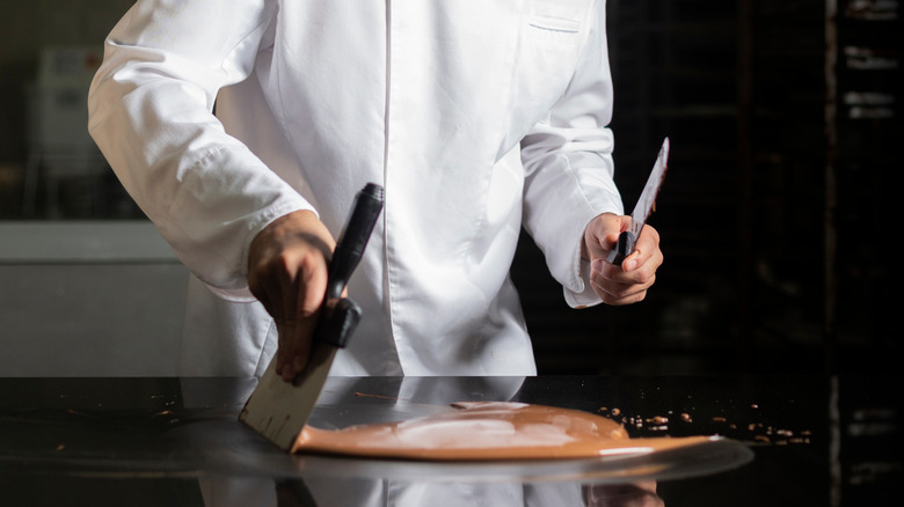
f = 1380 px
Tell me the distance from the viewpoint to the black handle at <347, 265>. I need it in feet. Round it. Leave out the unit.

4

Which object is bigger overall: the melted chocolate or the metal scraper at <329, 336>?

melted chocolate

